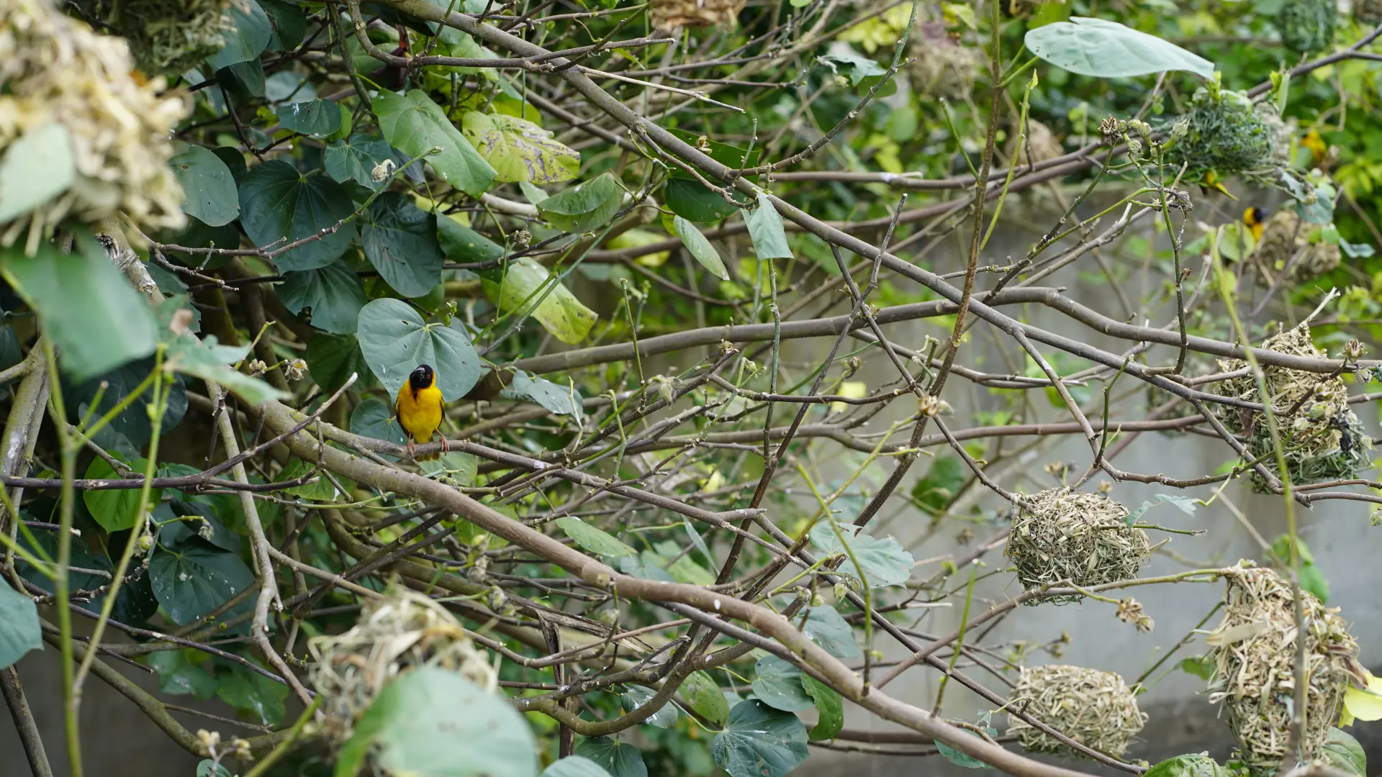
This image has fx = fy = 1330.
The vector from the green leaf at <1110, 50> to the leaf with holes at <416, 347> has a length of 2.8ft.
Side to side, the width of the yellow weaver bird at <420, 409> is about 0.2ft.
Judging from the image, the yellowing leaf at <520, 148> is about 0.6ft long.
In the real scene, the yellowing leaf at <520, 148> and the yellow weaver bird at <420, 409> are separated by 1.3ft, point to point.
